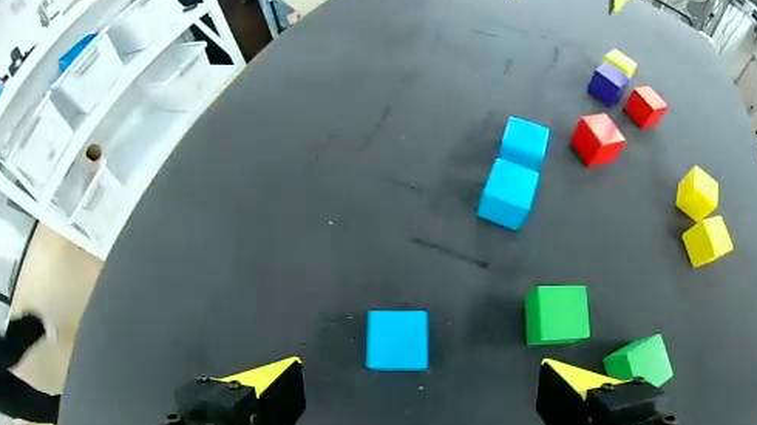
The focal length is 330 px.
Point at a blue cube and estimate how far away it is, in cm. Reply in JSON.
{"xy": [396, 331], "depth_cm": 16.4}
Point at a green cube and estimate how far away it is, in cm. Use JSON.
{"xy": [556, 314], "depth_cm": 16.4}
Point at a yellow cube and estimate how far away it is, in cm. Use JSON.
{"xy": [691, 192], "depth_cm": 19.7}
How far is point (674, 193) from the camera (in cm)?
22.3
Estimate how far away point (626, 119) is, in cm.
25.9
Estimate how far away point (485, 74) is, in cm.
28.2
